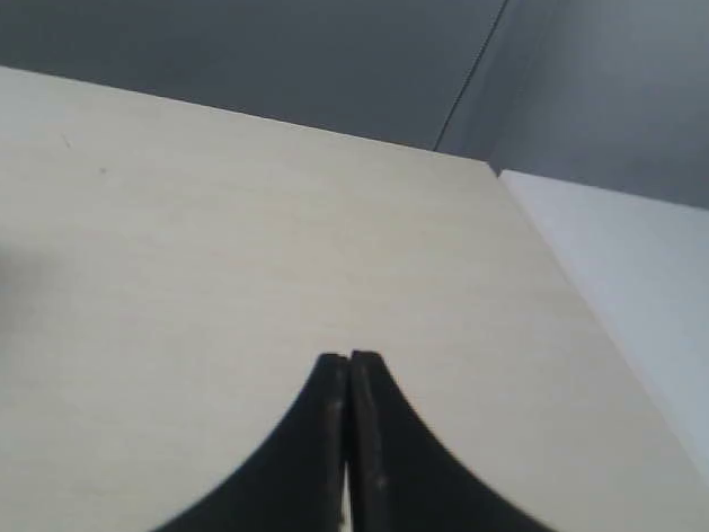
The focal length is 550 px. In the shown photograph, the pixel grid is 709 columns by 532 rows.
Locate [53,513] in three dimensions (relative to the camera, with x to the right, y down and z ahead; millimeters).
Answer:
(-134, 110, 253)

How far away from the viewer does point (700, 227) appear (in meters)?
0.796

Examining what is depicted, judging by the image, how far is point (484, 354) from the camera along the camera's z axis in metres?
0.435

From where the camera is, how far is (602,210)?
29.10 inches

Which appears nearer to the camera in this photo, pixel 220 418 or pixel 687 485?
pixel 220 418

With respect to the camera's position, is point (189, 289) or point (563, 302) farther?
point (563, 302)

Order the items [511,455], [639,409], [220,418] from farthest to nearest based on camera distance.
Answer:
1. [639,409]
2. [511,455]
3. [220,418]

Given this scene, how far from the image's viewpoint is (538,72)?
890mm

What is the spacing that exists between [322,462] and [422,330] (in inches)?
14.25

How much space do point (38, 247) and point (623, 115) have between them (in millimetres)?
805

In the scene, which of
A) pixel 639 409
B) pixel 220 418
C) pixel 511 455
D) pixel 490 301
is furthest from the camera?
pixel 490 301

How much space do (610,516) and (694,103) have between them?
2.278 feet

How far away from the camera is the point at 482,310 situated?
0.481 meters

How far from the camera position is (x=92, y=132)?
51.4 cm

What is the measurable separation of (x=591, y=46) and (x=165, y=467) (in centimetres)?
81.6

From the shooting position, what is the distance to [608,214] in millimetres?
730

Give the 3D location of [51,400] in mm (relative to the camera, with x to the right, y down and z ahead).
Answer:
(-158, 70, 295)

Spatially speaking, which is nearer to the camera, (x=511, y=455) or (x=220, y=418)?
(x=220, y=418)

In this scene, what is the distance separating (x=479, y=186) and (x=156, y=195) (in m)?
0.395

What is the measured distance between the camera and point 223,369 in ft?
1.134

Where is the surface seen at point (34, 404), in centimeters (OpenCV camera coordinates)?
(-16.4, 7.1, 29.1)

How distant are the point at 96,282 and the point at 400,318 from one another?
22.0cm

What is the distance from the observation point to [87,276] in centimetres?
37.1
